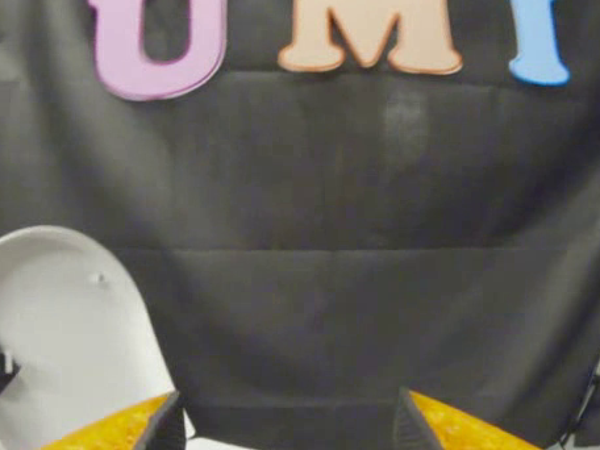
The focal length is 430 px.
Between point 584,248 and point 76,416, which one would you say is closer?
point 76,416

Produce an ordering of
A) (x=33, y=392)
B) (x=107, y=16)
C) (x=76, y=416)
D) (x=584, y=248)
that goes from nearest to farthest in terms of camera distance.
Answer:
(x=33, y=392) < (x=76, y=416) < (x=107, y=16) < (x=584, y=248)

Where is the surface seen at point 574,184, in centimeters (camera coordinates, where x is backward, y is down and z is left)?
(-79.9, -10.4, -59.4)

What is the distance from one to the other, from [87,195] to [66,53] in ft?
1.127

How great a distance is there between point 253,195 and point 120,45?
43.2cm

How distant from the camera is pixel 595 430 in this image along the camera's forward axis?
85.8 cm

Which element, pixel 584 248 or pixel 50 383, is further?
pixel 584 248

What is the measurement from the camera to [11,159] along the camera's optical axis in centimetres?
71.7

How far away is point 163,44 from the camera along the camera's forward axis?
2.361 feet

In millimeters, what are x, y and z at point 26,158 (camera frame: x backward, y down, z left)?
(-723, -154, 539)

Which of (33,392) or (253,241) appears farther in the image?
(253,241)

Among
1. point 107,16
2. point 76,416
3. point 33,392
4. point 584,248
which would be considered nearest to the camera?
point 33,392

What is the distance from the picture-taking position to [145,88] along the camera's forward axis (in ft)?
2.397

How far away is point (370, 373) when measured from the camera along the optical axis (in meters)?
0.796

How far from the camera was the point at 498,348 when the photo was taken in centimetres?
80.8

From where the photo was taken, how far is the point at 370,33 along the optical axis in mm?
705

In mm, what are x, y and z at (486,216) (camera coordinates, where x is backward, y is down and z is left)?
(-793, -21, -365)

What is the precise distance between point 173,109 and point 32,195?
0.339m

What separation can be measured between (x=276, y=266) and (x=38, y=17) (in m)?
0.797

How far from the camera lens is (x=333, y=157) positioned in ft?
2.498

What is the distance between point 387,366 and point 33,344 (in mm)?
635

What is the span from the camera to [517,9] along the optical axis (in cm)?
71.2

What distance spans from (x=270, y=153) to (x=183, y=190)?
175 mm
